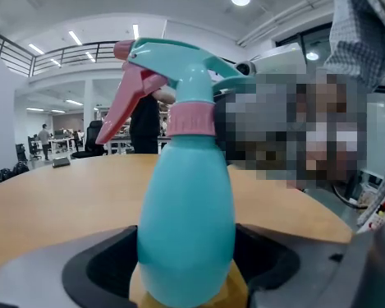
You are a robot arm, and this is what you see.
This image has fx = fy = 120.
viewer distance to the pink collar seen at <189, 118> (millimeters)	68
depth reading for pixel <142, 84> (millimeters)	90
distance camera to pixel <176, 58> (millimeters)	75
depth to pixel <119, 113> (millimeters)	93
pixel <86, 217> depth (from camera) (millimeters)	140
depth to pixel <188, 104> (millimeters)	68
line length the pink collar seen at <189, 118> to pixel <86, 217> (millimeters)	214
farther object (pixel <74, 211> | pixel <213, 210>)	pixel <74, 211>
